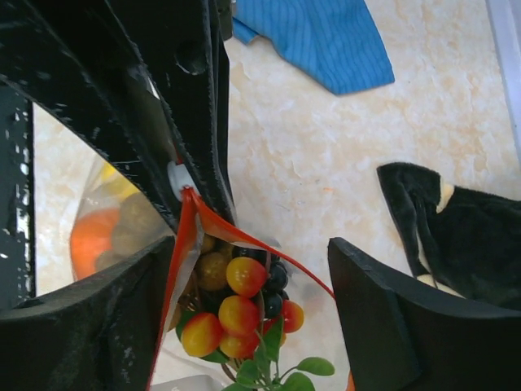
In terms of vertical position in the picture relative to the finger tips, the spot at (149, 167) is further up.
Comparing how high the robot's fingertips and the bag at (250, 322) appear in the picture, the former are higher.
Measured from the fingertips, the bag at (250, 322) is 6.8 cm away.
